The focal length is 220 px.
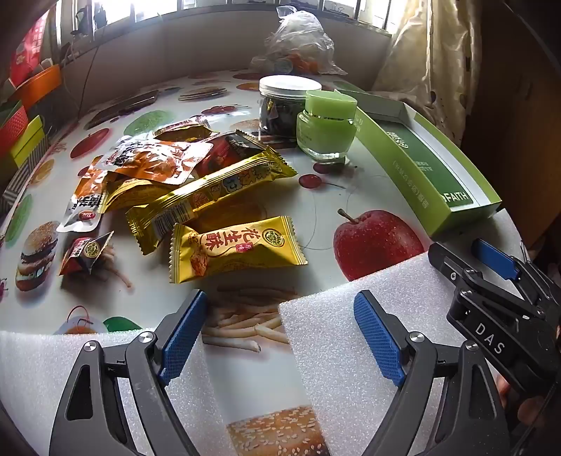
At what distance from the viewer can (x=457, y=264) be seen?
4.26 inches

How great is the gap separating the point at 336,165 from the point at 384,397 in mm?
200

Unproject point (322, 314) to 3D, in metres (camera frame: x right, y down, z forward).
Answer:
(0.025, 0.044, 0.115)

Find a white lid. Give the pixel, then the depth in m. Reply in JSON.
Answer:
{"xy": [290, 84], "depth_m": 0.192}

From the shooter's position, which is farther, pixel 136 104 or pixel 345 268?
pixel 136 104

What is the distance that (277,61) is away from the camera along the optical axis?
16.31 inches

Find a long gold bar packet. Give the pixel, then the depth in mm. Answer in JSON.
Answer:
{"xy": [210, 196], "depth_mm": 143}

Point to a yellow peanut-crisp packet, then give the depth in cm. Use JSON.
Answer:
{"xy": [235, 249], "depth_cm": 12.0}

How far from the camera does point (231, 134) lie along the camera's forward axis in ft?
0.598

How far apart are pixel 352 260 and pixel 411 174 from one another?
0.107 meters

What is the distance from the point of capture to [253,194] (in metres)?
0.171

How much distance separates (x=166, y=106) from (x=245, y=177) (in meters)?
0.282

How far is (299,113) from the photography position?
0.194m

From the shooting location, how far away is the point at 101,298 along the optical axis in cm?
10.9

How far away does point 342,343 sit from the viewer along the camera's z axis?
0.105 metres

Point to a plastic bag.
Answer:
(298, 46)

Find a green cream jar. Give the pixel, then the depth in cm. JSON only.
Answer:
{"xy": [326, 126], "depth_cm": 17.3}

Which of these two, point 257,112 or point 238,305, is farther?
point 257,112

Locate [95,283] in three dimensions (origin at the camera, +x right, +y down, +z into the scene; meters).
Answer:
(-0.136, 0.035, 0.114)

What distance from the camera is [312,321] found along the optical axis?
112mm

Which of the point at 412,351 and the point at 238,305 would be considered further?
the point at 238,305

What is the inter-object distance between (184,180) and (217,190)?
0.091 feet
